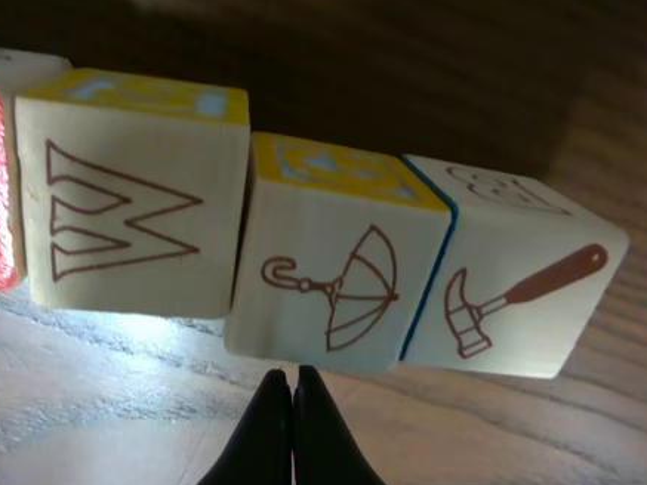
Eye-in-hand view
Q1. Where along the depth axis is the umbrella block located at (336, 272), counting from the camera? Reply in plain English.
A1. The range from the camera to the umbrella block located at (336, 272) is 2.9 inches.

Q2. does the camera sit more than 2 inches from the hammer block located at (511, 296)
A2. Yep.

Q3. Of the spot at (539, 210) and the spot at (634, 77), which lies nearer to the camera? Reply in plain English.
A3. Between the spot at (634, 77) and the spot at (539, 210), the nearer to the camera turns out to be the spot at (539, 210).

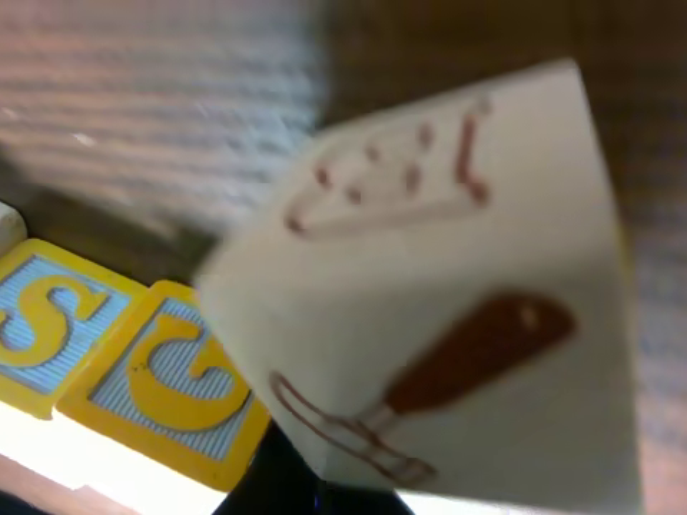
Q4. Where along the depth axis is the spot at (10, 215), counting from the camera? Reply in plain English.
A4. The range from the camera to the spot at (10, 215) is 3.2 inches.

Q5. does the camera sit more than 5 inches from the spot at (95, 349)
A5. Nope.

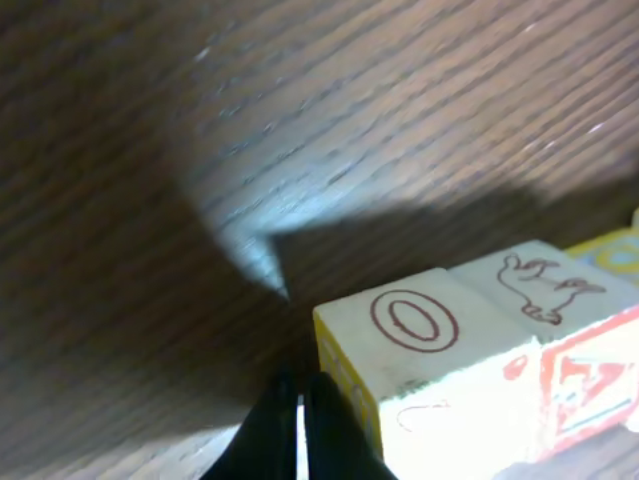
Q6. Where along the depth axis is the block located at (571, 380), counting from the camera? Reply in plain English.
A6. The range from the camera to the block located at (571, 380) is 3.2 inches.

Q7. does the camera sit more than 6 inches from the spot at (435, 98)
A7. Nope.

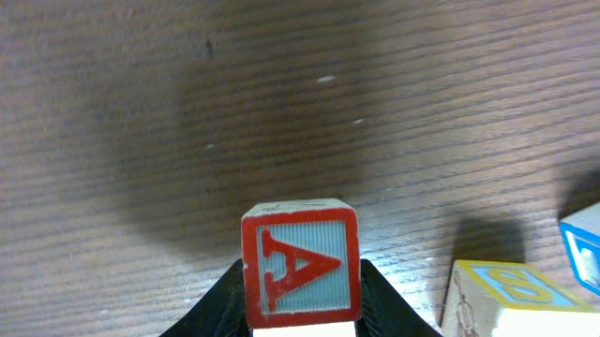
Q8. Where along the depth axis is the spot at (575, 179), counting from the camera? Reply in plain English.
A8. The range from the camera to the spot at (575, 179) is 4.4 inches.

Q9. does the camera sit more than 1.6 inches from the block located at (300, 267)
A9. Yep.

